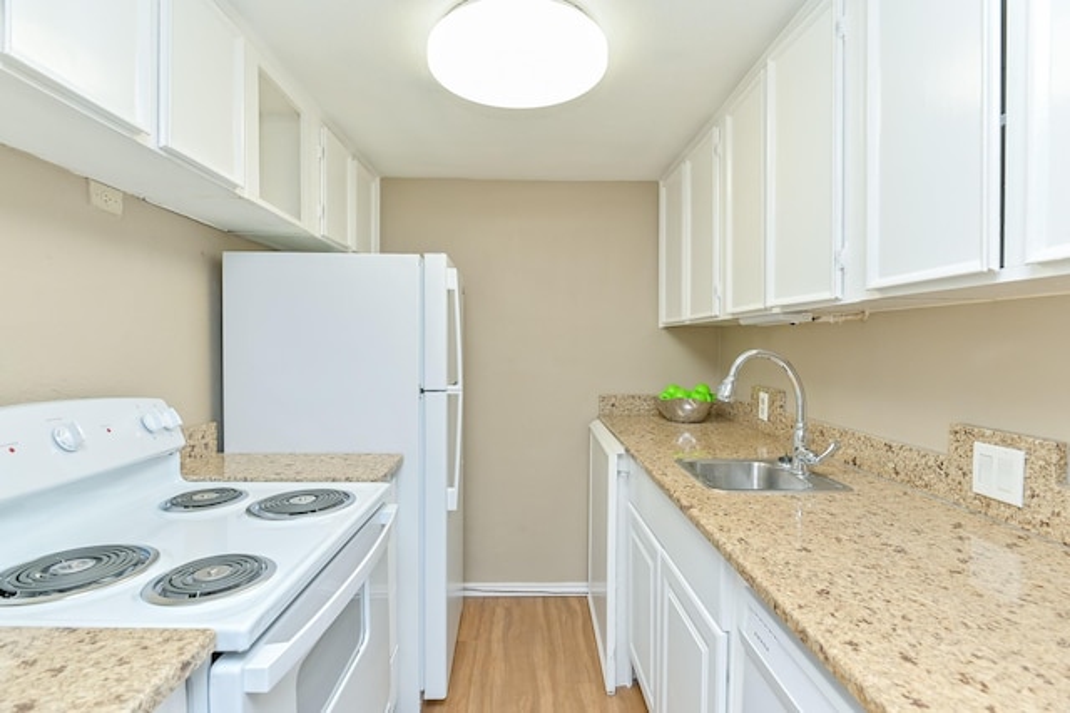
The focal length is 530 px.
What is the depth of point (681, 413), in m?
2.539
